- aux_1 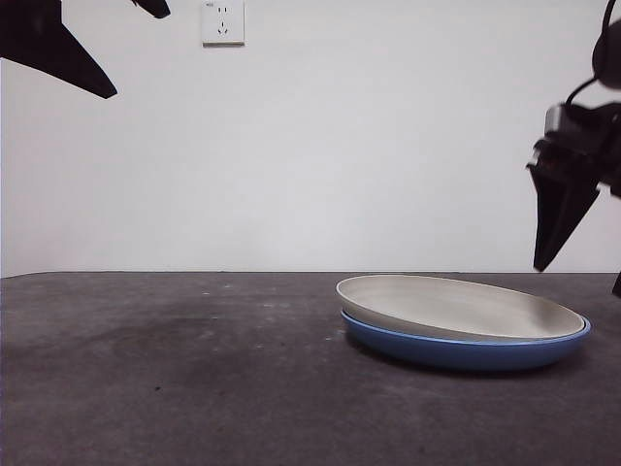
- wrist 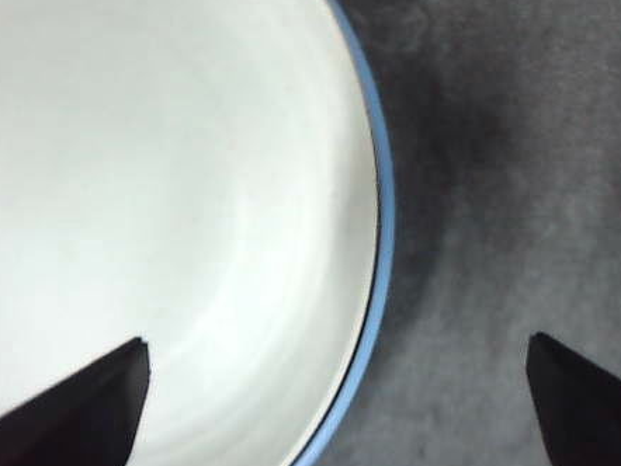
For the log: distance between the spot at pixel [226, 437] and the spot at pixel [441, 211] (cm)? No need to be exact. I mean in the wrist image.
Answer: 9
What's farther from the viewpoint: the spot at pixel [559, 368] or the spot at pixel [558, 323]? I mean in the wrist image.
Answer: spot at pixel [558, 323]
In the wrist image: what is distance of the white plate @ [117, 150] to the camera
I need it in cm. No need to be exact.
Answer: 20
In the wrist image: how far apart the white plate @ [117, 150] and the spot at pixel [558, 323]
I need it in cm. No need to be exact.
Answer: 14
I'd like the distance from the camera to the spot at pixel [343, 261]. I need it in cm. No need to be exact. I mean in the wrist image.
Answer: 16
